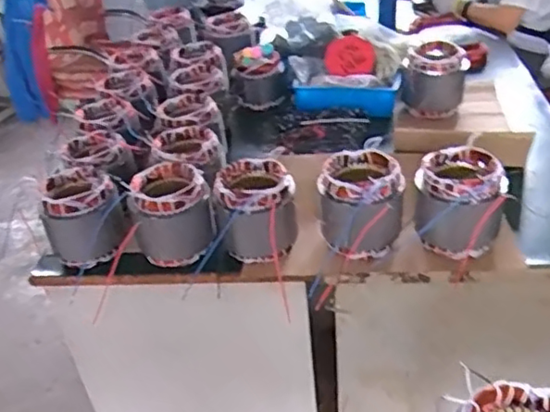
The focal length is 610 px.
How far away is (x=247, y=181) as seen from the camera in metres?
1.25

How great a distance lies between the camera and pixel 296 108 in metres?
1.74

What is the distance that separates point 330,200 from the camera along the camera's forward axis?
1.17 m

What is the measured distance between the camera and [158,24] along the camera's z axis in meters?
2.13

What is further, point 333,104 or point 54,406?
point 54,406

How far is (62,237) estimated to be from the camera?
4.102 ft

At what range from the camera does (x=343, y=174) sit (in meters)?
1.22

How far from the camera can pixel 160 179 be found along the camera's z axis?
127.6cm

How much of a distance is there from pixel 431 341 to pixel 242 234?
0.47 meters

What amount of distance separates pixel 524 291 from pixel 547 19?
168.3 cm

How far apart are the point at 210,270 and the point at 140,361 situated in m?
0.29

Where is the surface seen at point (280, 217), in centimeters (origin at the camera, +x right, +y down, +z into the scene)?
(0.9, 2.1, 117.5)

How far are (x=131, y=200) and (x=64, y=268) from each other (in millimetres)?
230

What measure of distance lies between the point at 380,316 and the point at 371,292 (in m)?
0.07

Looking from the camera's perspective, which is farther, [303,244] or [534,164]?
[534,164]

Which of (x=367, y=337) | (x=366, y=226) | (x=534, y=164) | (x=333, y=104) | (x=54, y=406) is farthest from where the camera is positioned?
(x=54, y=406)

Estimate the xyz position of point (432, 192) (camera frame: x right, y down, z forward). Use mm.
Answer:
(287, -25, 1121)

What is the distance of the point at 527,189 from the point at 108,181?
92.6 cm

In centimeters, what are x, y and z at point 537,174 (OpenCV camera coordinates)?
(61.5, -7.4, 144.8)

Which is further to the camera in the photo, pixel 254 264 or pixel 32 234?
pixel 32 234

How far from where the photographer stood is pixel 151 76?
170.2 centimetres

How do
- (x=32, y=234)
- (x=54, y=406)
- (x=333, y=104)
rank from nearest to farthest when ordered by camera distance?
1. (x=333, y=104)
2. (x=54, y=406)
3. (x=32, y=234)

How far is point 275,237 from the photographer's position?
1188 millimetres
